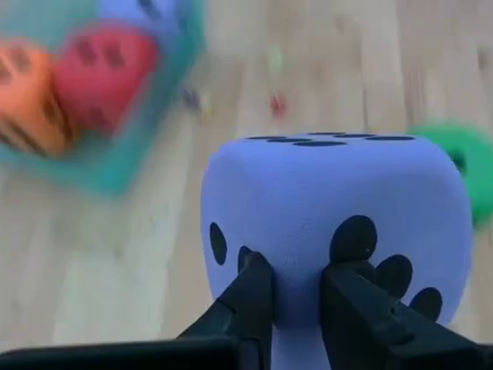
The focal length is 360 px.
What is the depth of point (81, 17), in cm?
43.6
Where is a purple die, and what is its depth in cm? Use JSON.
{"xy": [321, 197], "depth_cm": 9.9}
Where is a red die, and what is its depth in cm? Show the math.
Position in the image: (109, 55)
Endpoints: (72, 114), (132, 28)
Apparent size = √((132 - 72)² + (114 - 28)²) = 105 px
Real size ≈ 9.8 cm
Distance from the camera = focal length × real size / apparent size = 360 × 9.8 / 105 = 33.6 cm
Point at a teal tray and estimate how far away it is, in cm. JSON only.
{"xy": [107, 167], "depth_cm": 31.3}
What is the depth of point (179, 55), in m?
0.373
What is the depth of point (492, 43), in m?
0.439
